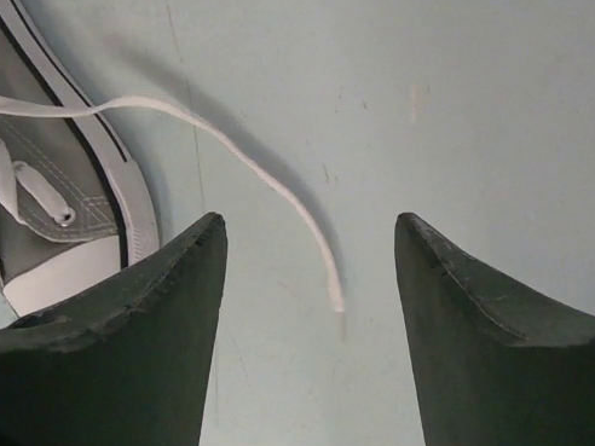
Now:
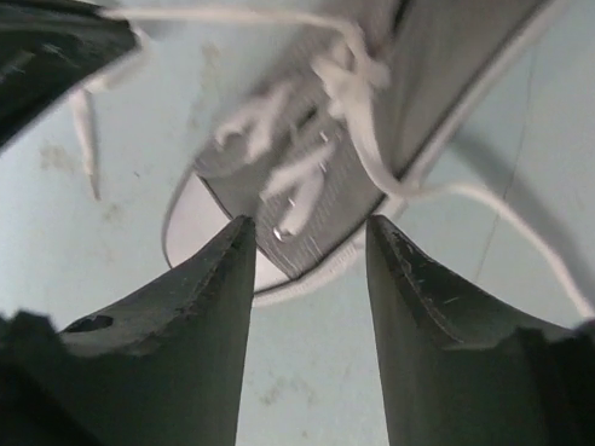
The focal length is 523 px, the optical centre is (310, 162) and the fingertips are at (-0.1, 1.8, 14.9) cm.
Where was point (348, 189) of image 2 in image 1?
[41, 141]
